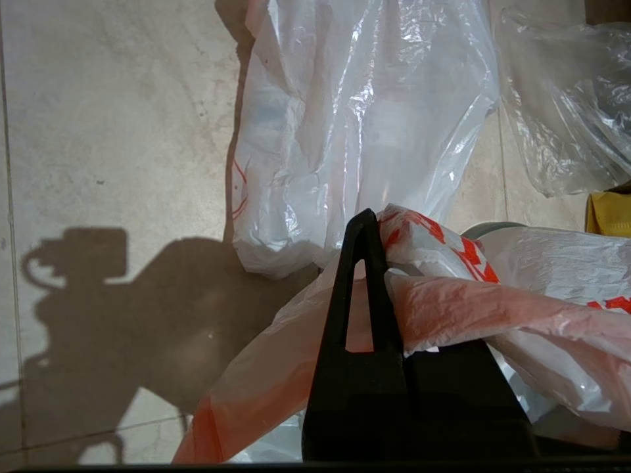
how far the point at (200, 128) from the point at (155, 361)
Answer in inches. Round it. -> It's about 10 in.
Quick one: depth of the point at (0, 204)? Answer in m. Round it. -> It's 0.42 m away.
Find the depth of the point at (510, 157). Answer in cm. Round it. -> Estimated at 63 cm.
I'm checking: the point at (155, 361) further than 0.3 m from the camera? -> Yes.
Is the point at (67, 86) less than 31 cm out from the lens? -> No.
